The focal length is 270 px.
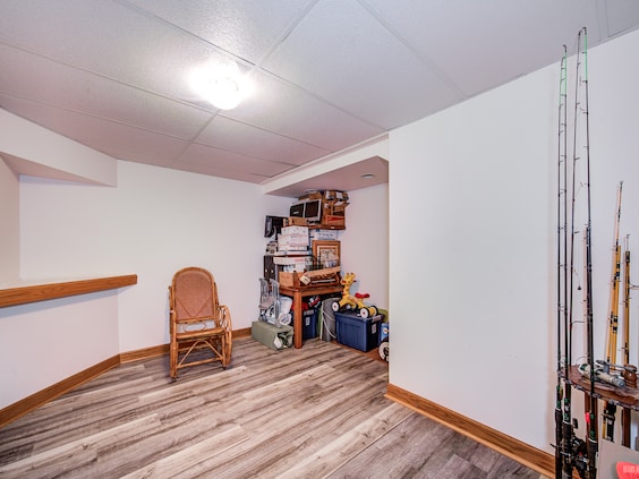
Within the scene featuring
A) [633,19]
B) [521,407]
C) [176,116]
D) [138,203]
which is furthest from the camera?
[138,203]

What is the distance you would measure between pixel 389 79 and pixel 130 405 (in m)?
3.10

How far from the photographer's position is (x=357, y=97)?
1773mm

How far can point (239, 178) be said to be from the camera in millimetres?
3726

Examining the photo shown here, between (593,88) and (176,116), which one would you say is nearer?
(593,88)

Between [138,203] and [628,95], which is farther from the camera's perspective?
[138,203]

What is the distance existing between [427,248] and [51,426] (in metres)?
3.09

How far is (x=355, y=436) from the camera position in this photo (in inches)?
72.8

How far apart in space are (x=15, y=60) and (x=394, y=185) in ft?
8.08

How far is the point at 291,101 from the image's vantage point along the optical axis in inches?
71.2

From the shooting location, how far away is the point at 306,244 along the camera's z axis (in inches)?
152

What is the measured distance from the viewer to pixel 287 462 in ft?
5.31

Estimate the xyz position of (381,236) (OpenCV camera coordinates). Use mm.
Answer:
(845, -47, 3684)

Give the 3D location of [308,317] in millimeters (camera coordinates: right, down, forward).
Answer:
(-155, 1098, 3757)

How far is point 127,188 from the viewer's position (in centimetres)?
302

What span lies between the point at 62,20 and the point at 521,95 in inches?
93.6

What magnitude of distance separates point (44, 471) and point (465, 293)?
2805mm

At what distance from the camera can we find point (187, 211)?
344 cm

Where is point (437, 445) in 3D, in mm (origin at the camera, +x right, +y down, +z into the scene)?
(773, 1349, 1758)

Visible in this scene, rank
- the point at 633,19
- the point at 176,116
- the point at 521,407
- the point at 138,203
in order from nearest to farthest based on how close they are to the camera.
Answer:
the point at 633,19 < the point at 521,407 < the point at 176,116 < the point at 138,203

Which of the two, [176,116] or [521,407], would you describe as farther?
[176,116]

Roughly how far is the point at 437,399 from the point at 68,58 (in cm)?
311

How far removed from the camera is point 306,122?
210 centimetres
